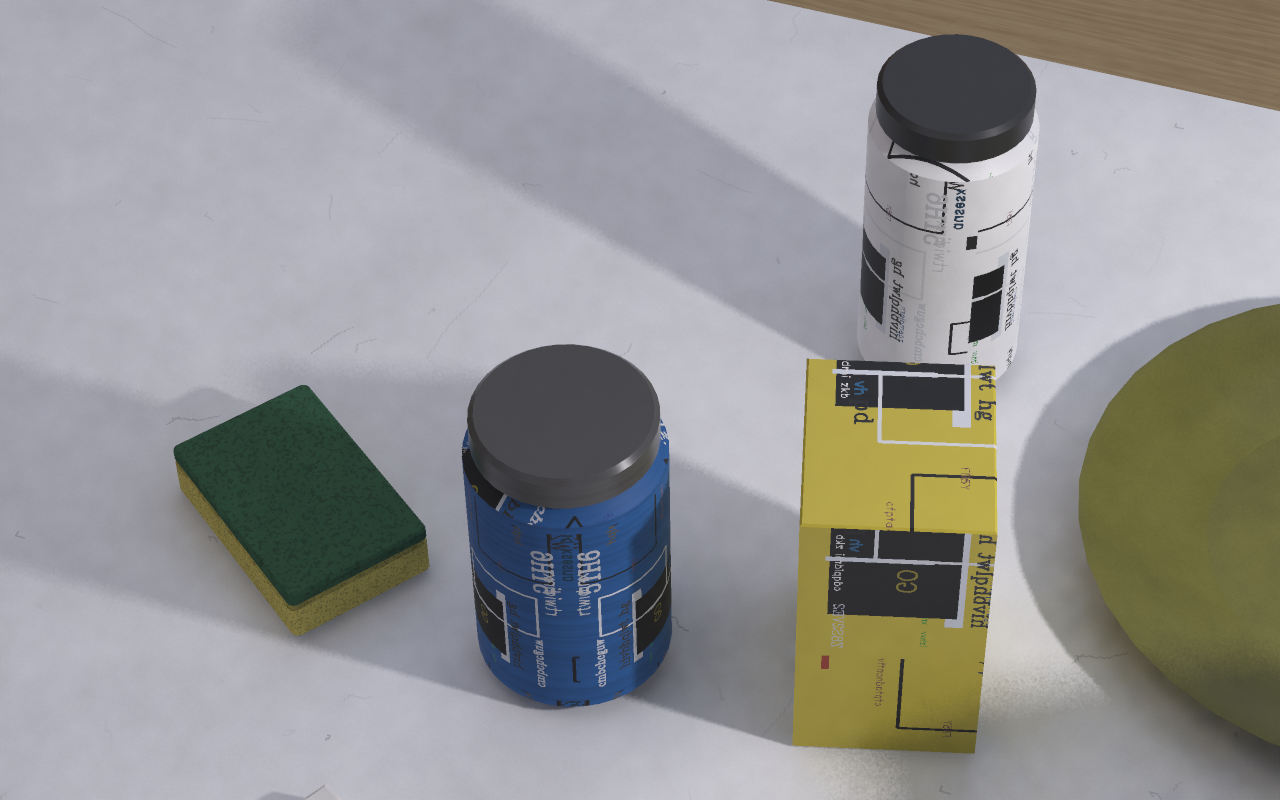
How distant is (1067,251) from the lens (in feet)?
4.242

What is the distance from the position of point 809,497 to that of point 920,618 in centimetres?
6.2

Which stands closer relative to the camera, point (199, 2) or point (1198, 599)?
point (1198, 599)

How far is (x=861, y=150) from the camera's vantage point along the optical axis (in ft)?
4.384

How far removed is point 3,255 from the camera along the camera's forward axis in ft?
4.271

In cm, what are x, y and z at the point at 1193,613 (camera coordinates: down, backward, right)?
(7.9, -115.0, 20.4)

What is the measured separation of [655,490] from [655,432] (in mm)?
22

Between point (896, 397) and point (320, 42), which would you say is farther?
point (320, 42)

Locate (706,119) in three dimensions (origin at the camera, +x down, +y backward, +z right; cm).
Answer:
(-12.1, -135.1, 2.9)

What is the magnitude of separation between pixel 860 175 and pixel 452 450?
22.7 centimetres

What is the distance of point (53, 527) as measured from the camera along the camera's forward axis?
3.939 ft

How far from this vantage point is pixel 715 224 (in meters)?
1.307

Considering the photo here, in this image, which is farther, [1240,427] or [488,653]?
[1240,427]

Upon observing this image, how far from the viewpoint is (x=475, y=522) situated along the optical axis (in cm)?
108.4

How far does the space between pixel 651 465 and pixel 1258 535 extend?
0.851 feet

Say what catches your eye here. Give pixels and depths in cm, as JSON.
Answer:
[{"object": "sponge", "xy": [301, 509], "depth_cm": 117.2}]

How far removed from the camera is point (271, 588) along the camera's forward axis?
45.59 inches

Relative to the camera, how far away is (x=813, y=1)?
234.3cm
